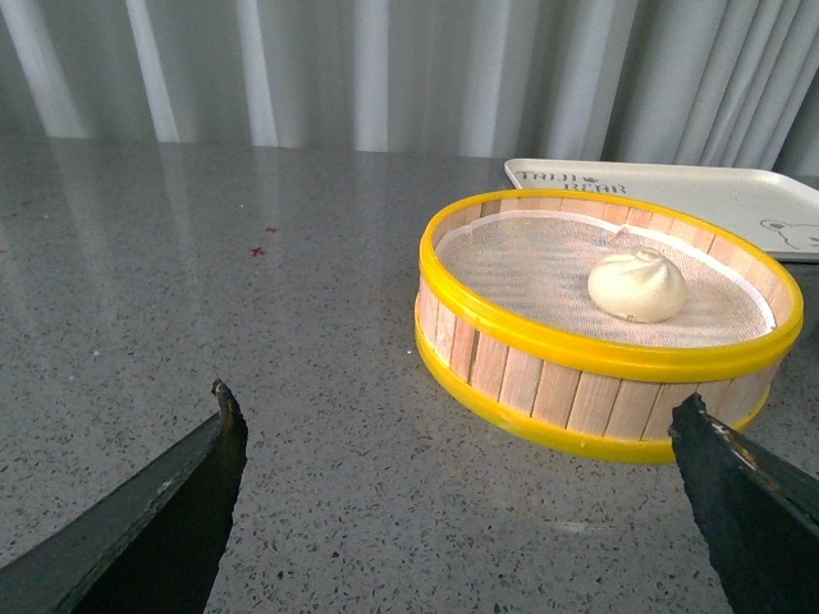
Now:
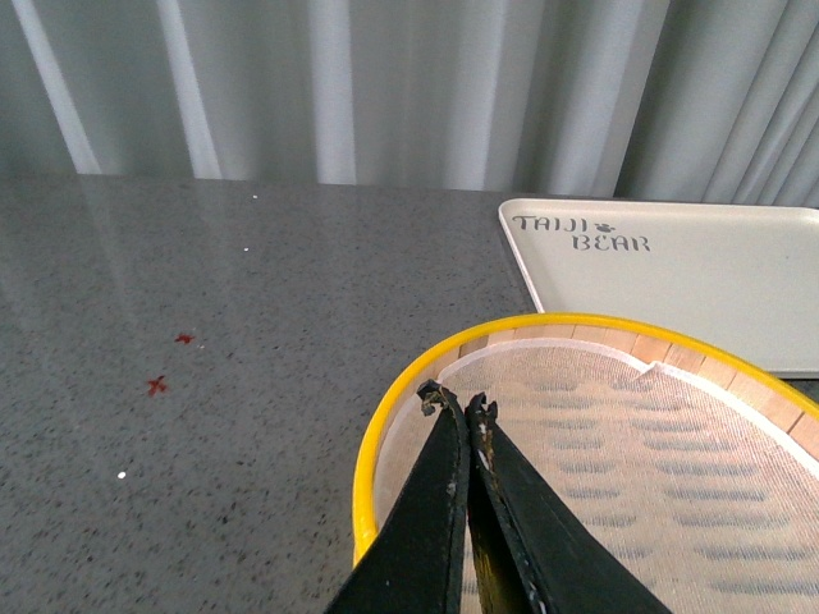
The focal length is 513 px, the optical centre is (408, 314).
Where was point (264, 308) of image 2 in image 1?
[327, 217]
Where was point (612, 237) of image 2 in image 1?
[596, 185]
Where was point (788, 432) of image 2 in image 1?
[705, 254]
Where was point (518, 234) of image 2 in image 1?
[521, 181]
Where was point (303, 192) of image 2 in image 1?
[345, 156]
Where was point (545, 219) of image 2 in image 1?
[542, 173]
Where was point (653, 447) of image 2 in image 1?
hidden
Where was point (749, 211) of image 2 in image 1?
[709, 170]
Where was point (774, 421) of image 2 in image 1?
[697, 249]
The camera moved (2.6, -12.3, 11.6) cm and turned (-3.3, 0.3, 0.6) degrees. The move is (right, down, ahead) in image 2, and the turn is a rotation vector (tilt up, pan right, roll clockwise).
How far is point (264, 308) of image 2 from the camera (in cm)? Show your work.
In image 1: (327, 217)
Lens distortion: small
With the camera's turn undone = (327, 217) rotated by (3.3, -0.3, -0.6) degrees = (322, 187)
Parallax in y = 187 - 308 = -121 px
Pixels from centre = 187 - 314 = -127 px
Depth = (focal length * move down - pixels from centre * move ahead) / parallax = (513 * (-12.3) - (-127) * 11.6) / (-121) = (-6309.9 - (-1473.2)) / (-121) = -4836.7 / (-121) = 40.0 cm
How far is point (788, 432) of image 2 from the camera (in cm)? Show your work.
In image 1: (705, 254)
Lens distortion: small
With the camera's turn undone = (705, 254) rotated by (3.3, -0.3, -0.6) degrees = (703, 221)
Parallax in y = 221 - 432 = -211 px
Pixels from centre = 221 - 314 = -93 px
Depth = (focal length * move down - pixels from centre * move ahead) / parallax = (513 * (-12.3) - (-93) * 11.6) / (-211) = (-6309.9 - (-1078.8)) / (-211) = -5231.1 / (-211) = 24.8 cm
